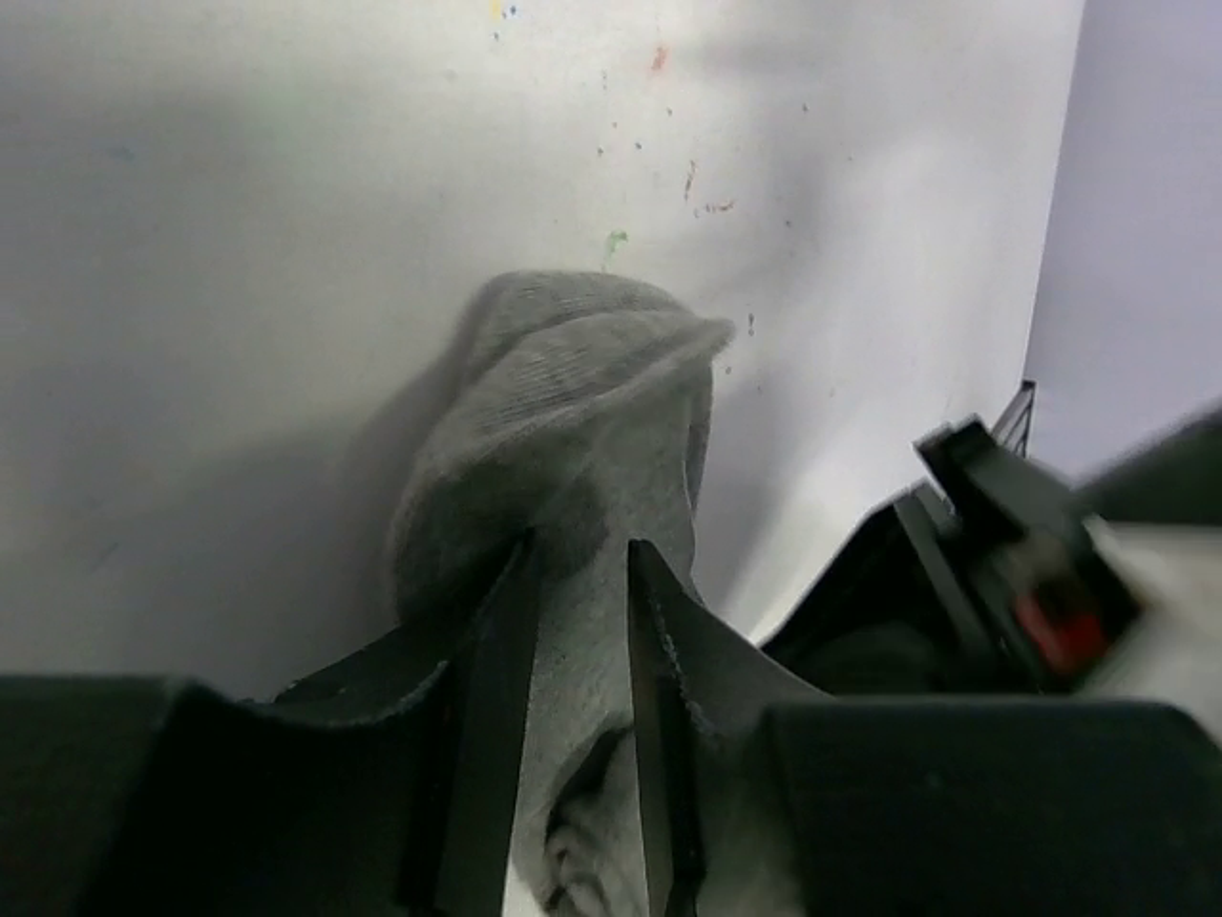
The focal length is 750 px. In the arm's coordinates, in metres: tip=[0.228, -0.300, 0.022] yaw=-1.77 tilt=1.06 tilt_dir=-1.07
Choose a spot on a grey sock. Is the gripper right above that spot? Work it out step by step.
Grey sock: pixel (569, 438)
Where the gripper would land: (570, 549)
Gap right in the image ≈ -0.009 m
Gap up in the image ≈ 0.026 m
Image right, in the arm's axes = (cos(yaw), sin(yaw)) = (cos(-1.77), sin(-1.77)) = (-0.198, -0.980)
Image up, in the arm's axes = (-sin(yaw), cos(yaw)) = (0.980, -0.198)
Move = gap right × image right + gap up × image up = -0.009 × (-0.198, -0.980) + 0.026 × (0.980, -0.198) = (0.027, 0.004) m
Target = tip + move = (0.228, -0.300) + (0.027, 0.004) = (0.255, -0.296) m
Distance to move = √(0.027² + 0.004²) = 0.027 m
Lined up (within 0.02 m)? 0.027 ≥ 0.02, so no
